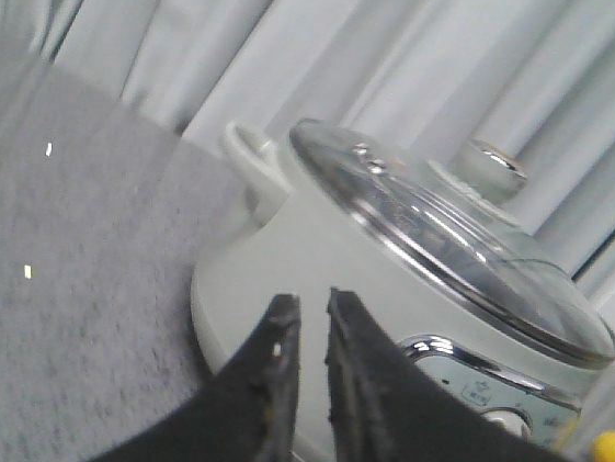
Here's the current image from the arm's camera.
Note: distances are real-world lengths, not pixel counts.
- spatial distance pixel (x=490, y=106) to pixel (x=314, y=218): 53 centimetres
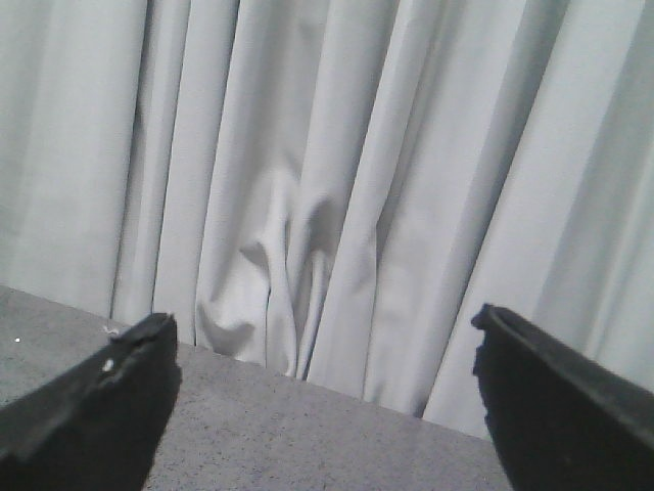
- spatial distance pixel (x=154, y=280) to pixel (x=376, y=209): 33 centimetres
